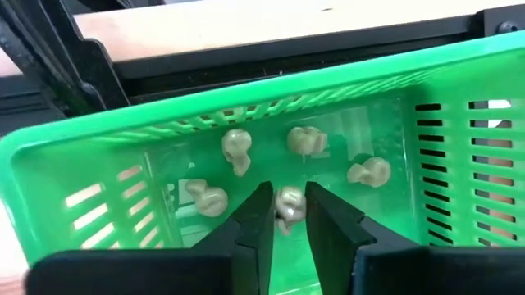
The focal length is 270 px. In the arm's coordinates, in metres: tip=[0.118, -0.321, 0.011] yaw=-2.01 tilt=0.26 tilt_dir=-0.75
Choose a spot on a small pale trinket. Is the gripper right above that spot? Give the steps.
Small pale trinket: at (289, 204)
Where the gripper would land: (293, 192)
Error right in the picture ~ -0.002 m
Error up in the picture ~ -0.002 m
Picture right, in the arm's axes = (cos(yaw), sin(yaw)) = (cos(-2.01), sin(-2.01)) = (-0.425, -0.905)
Picture up, in the arm's axes = (-sin(yaw), cos(yaw)) = (0.905, -0.425)
Move = error right * picture right + error up * picture up = -0.002 * (-0.425, -0.905) + (-0.002) * (0.905, -0.425) = (-0.001, 0.003) m
Target = tip + move = (0.118, -0.321) + (-0.001, 0.003) = (0.117, -0.318) m
Length of the move = sqrt((-0.001)**2 + 0.003**2) = 0.003 m
Lined up (within 0.02 m)? 0.003 < 0.02, so yes
